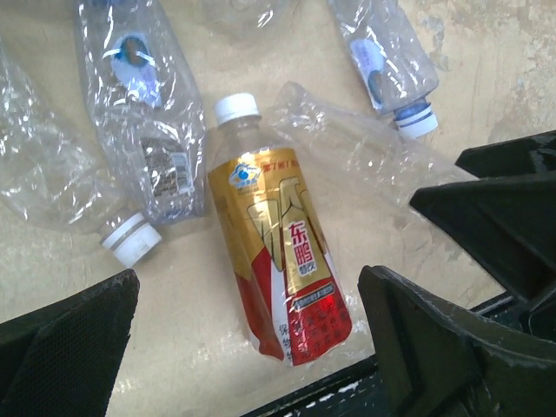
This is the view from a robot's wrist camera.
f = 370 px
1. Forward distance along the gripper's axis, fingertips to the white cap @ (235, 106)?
14.1 centimetres
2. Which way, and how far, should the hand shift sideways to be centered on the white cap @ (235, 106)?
1.9 centimetres left
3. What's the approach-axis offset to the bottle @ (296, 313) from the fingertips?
2.8 centimetres
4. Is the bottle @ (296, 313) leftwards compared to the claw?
No
